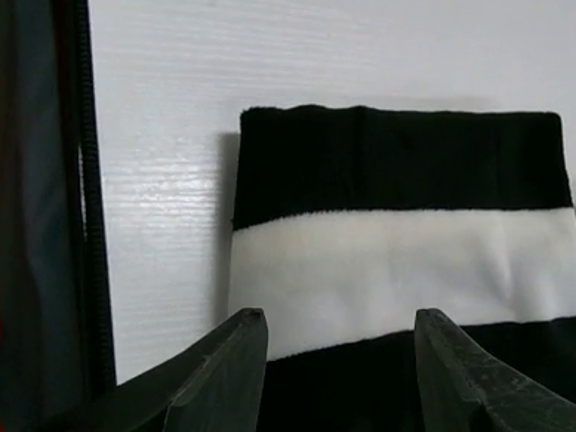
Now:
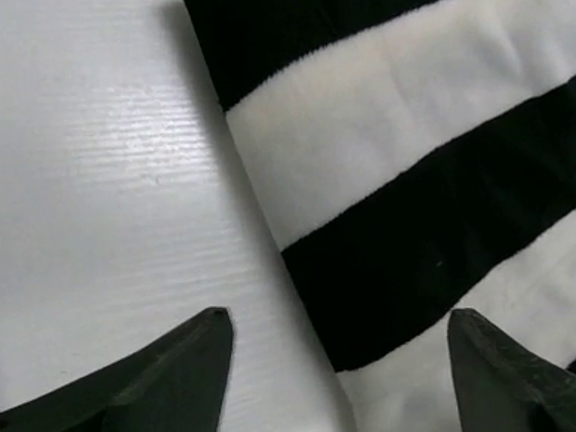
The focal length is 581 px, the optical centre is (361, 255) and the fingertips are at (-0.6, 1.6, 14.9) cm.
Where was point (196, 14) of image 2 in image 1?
[245, 145]
